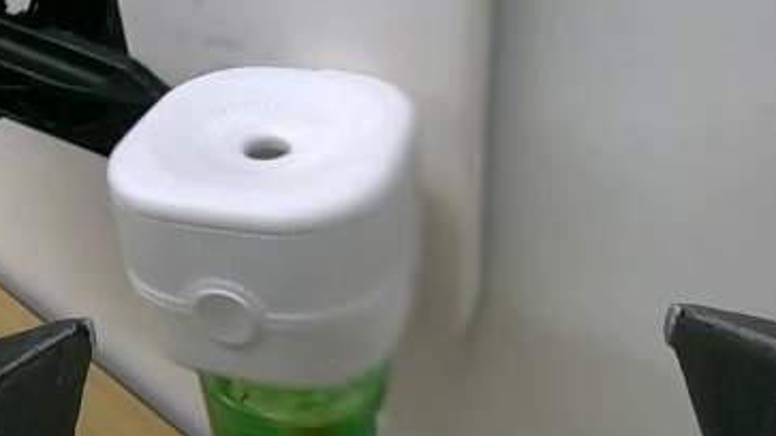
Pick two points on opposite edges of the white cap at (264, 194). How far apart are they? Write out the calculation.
Real span ~ 6.7 cm
Endpoints: (264, 69), (264, 381)
Span in pixels = 381 - 69 = 312 px
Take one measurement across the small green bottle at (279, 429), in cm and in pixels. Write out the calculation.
Real span ~ 3.8 cm
Endpoints: (214, 433), (377, 425)
Span in pixels = sqrt((377 - 214)**2 + (433 - 425)**2) = 163 px
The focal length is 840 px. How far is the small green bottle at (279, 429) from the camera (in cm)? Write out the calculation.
Depth = focal length * real span / span in pixels = 840 * 3.8 / 163 = 19.6 cm
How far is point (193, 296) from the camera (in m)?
0.151
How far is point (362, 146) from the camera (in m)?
0.157
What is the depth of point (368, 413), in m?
0.192
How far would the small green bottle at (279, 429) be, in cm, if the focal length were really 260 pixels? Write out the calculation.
Depth = focal length * real span / span in pixels = 260 * 3.8 / 163 = 6.1 cm
